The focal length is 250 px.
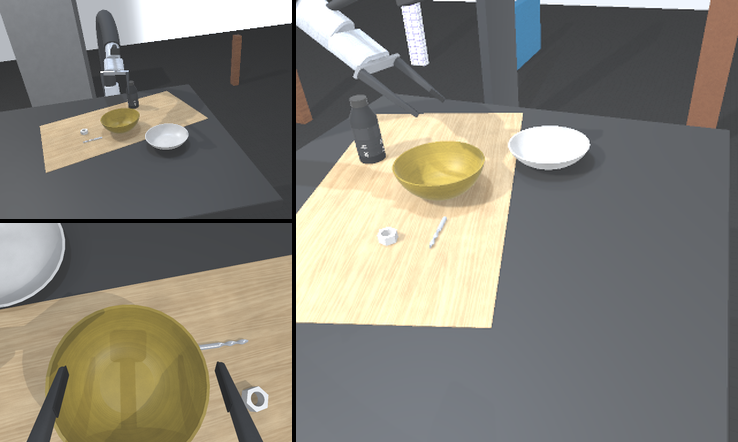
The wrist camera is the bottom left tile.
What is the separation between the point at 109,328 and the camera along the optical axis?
0.270 m

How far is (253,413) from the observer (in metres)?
0.297

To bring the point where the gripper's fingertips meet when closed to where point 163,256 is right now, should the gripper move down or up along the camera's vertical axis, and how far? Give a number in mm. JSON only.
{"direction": "up", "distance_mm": 124}

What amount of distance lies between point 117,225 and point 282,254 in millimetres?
242

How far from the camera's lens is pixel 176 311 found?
1.038 ft

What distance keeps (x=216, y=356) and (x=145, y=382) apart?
0.314 ft

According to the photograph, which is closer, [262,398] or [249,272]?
[262,398]

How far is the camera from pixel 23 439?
256mm

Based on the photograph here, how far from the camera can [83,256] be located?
1.047 feet

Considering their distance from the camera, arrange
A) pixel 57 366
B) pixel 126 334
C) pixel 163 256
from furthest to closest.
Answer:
pixel 163 256, pixel 126 334, pixel 57 366

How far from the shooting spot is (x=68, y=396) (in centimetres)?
24.8

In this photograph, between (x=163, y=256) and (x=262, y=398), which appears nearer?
(x=262, y=398)

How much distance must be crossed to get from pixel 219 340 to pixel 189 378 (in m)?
0.077

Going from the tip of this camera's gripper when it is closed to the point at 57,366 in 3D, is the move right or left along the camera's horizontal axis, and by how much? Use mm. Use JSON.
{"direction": "left", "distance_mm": 82}

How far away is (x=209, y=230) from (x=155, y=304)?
0.143m

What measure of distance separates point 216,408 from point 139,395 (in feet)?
0.305

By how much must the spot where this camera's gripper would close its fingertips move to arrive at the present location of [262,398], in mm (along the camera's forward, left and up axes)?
(150, -140, -57)

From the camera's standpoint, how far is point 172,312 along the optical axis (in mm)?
315

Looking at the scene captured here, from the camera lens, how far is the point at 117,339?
11.13 inches

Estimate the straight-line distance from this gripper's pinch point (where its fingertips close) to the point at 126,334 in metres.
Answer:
0.142

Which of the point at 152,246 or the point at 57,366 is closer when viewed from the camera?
the point at 57,366

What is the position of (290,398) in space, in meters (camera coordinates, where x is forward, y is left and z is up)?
(0.308, -0.180, -0.081)

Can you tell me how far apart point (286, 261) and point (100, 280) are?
0.878ft

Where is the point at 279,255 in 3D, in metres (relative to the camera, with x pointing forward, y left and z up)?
(0.363, -0.196, 0.113)

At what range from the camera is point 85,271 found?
0.314 metres

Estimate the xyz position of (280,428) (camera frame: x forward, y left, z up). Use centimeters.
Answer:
(29.7, -16.1, -11.5)

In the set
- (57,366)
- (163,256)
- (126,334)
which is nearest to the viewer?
(57,366)
